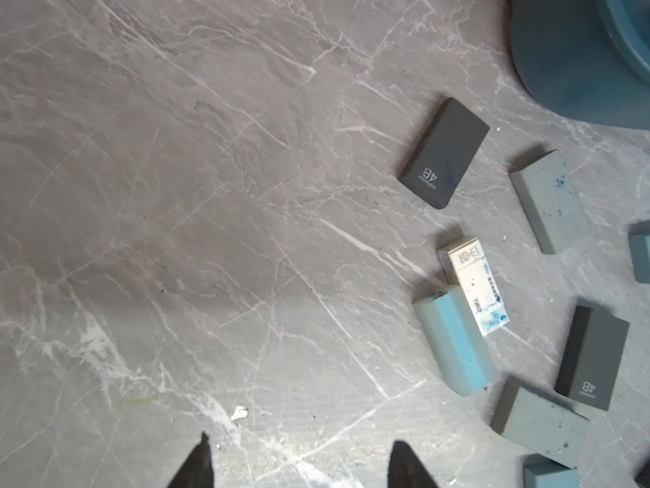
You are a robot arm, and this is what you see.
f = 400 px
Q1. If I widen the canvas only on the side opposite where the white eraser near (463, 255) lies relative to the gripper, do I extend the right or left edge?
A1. Left

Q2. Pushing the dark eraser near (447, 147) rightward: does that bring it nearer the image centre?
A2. No

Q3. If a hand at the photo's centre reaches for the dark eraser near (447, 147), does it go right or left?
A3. Right

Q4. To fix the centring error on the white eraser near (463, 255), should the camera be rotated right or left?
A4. Right

